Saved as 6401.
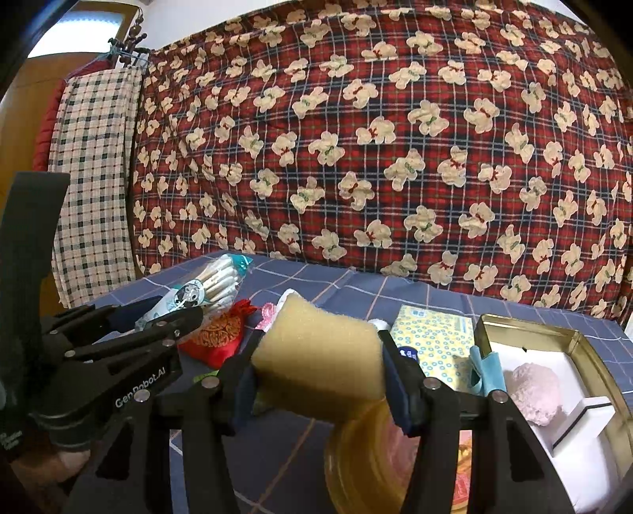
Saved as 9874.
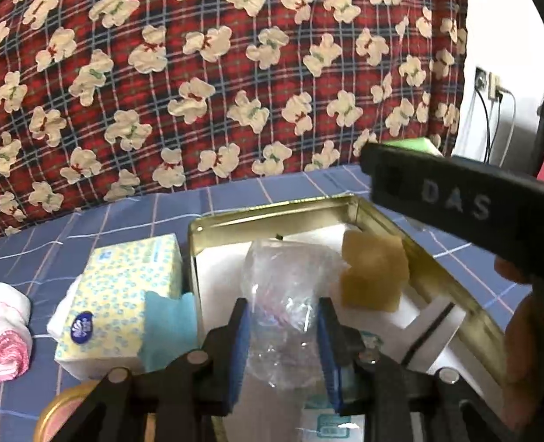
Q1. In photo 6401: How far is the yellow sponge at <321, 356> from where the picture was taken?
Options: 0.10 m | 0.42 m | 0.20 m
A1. 0.10 m

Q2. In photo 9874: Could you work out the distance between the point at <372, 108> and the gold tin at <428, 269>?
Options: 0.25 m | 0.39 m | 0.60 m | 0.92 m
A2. 0.39 m

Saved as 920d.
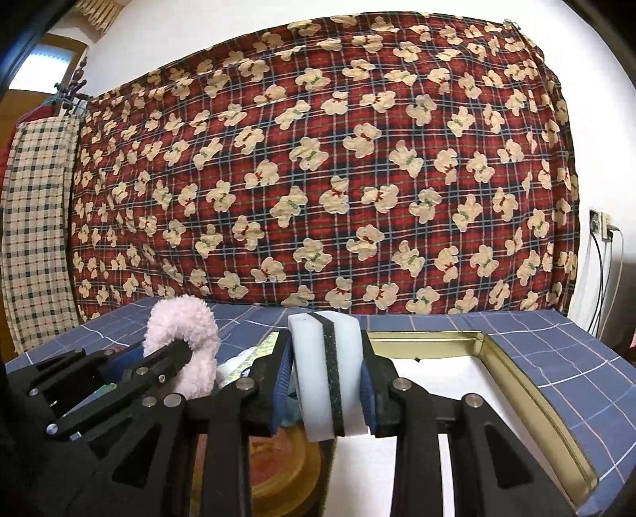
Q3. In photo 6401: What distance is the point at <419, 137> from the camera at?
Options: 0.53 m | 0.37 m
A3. 0.37 m

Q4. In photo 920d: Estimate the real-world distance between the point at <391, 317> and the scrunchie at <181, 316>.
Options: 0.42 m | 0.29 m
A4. 0.42 m

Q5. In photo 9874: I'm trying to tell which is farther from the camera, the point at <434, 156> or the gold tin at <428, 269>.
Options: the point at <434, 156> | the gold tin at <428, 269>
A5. the gold tin at <428, 269>

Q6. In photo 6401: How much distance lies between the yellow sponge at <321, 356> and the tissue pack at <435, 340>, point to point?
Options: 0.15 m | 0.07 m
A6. 0.15 m

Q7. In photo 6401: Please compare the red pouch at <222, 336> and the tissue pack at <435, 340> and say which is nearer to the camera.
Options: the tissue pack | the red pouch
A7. the tissue pack

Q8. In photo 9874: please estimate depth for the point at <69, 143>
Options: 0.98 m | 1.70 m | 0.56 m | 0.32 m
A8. 0.32 m

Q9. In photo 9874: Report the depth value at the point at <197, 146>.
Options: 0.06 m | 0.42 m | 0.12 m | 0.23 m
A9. 0.42 m

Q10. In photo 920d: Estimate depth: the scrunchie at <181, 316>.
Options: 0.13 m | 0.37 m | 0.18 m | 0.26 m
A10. 0.13 m

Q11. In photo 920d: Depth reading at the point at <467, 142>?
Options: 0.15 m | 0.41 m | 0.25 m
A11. 0.41 m

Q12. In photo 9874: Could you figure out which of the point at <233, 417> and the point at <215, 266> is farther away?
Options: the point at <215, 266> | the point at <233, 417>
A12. the point at <215, 266>

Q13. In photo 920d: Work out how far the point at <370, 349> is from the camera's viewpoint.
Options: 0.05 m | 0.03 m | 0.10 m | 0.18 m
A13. 0.10 m

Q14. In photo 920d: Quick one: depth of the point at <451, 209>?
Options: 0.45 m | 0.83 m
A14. 0.45 m

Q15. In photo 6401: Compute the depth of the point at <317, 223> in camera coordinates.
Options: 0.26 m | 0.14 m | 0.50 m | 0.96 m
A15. 0.50 m

